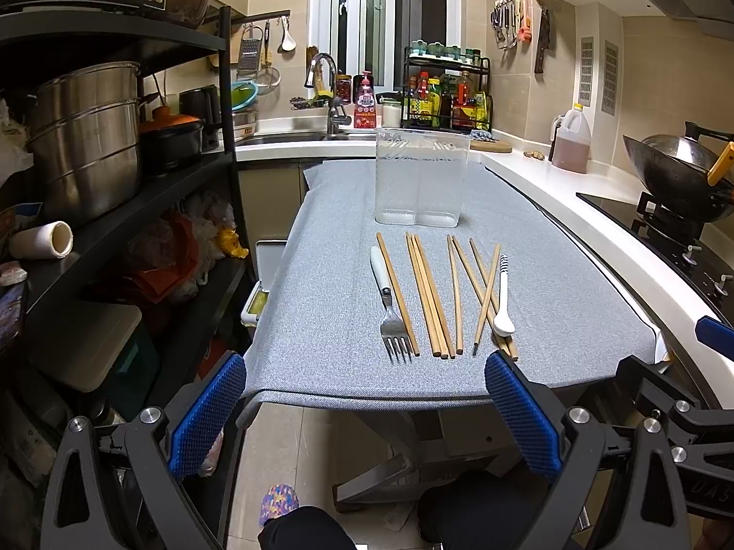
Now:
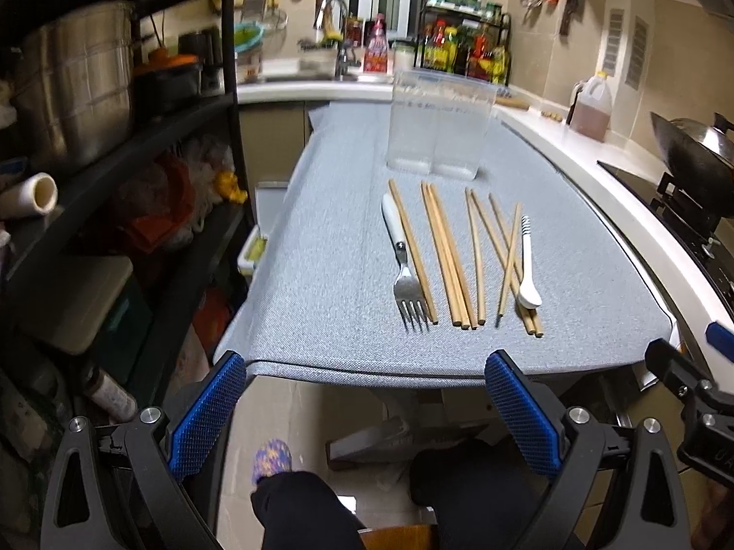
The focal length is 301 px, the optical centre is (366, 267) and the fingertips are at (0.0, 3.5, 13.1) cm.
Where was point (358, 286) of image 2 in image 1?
[349, 327]
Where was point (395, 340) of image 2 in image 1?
[381, 370]
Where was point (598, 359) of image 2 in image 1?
[576, 376]
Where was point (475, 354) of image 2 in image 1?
[454, 379]
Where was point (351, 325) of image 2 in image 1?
[343, 359]
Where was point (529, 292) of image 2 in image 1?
[504, 322]
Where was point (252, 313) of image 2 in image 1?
[257, 352]
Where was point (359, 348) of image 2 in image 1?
[350, 378]
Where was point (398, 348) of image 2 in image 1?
[383, 376]
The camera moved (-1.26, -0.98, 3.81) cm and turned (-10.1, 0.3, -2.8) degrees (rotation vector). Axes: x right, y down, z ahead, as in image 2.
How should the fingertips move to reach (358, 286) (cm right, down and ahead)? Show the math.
Match in image 1: (349, 327)
Lens distortion: too large to triangulate
Depth ≈ 25.1 cm
Right of the camera = (x - centre x) × depth / focal length = (358 - 366) × 25.1 / 301 = -0.7 cm
Down from the camera = (y - centre y) × depth / focal length = (286 - 267) × 25.1 / 301 = 1.6 cm
Offset = (right, down, depth) - fingertips = (-0.7, 1.6, 25.1) - (0.0, 3.5, 13.1) = (-0.7, -1.9, 12.0) cm
If I closed now, would that point be between the fingertips? no
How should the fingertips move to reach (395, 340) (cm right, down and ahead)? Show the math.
Match in image 1: (381, 370)
Lens distortion: too large to triangulate
Depth ≈ 21.2 cm
Right of the camera ≈ 2.1 cm
Down from the camera ≈ 5.3 cm
Offset = (right, down, depth) - fingertips = (2.1, 5.3, 21.2) - (0.0, 3.5, 13.1) = (2.1, 1.8, 8.1) cm
If I closed now, would that point be between the fingertips? no
